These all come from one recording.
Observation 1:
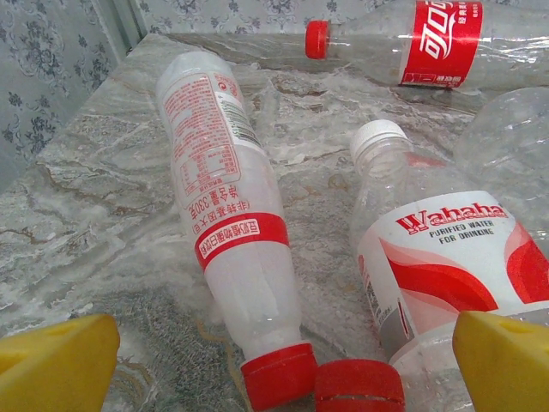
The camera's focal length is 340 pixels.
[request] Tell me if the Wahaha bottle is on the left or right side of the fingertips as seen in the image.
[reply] right
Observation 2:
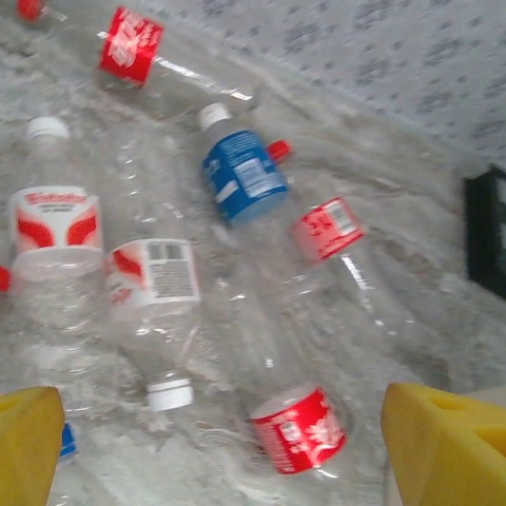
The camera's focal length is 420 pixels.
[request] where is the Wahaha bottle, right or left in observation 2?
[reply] left
